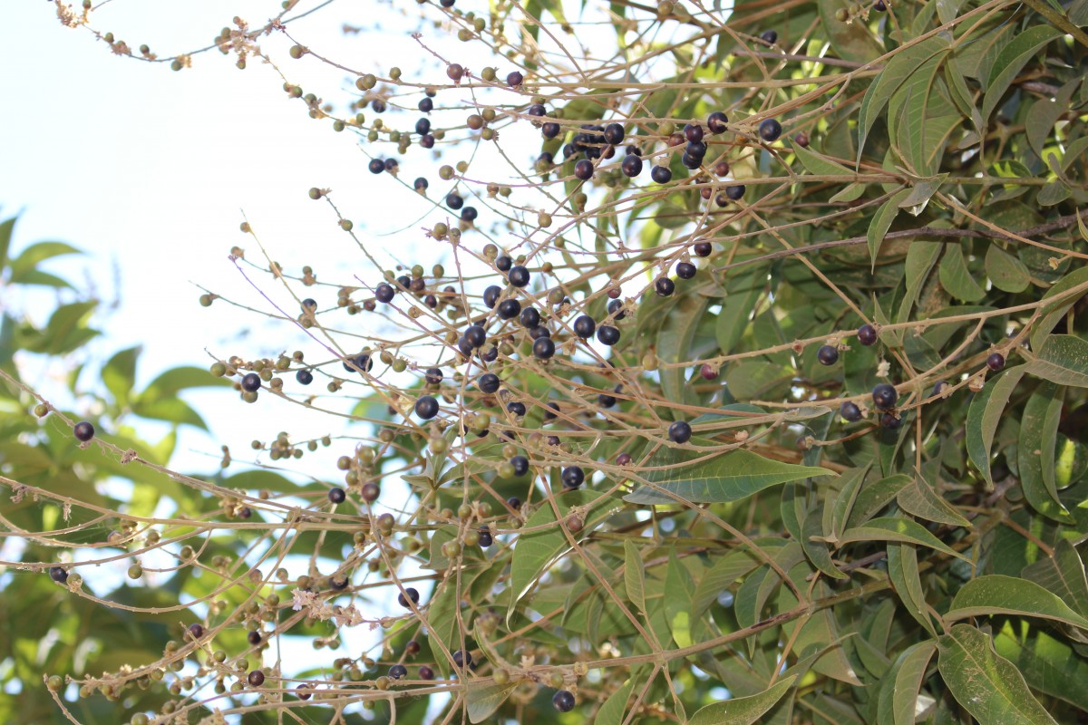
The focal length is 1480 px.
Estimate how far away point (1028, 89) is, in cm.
70.3
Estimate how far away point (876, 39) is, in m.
0.73
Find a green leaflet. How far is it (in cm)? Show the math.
Pixel: (714, 475)
Edges: (624, 497), (830, 470)
Apparent span = √((830 − 624)² + (497 − 470)²) = 208 px
Real span ≈ 8.5 cm
Depth = focal length × real span / apparent span = 1480 × 8.5 / 208 = 60.5 cm
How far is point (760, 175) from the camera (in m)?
0.76
